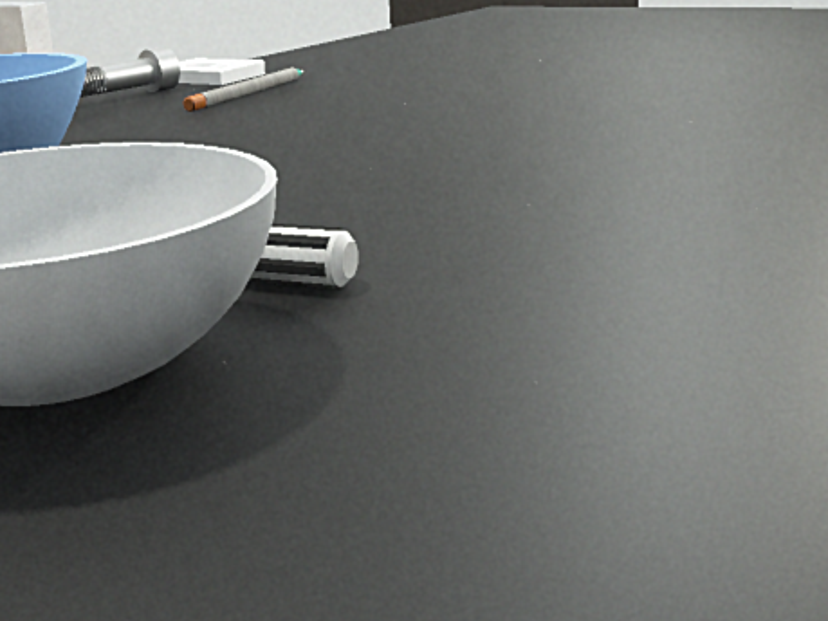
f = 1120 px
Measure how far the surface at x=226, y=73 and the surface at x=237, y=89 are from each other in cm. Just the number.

7.8

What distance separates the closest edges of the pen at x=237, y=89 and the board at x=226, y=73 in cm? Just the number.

4.1

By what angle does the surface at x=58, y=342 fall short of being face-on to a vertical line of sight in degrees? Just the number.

61

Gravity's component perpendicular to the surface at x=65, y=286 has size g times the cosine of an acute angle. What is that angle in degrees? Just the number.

81

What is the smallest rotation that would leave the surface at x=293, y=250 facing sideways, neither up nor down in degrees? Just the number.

22

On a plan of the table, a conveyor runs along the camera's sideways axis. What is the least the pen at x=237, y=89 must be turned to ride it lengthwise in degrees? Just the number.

63

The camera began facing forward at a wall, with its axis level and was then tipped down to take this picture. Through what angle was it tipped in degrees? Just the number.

20

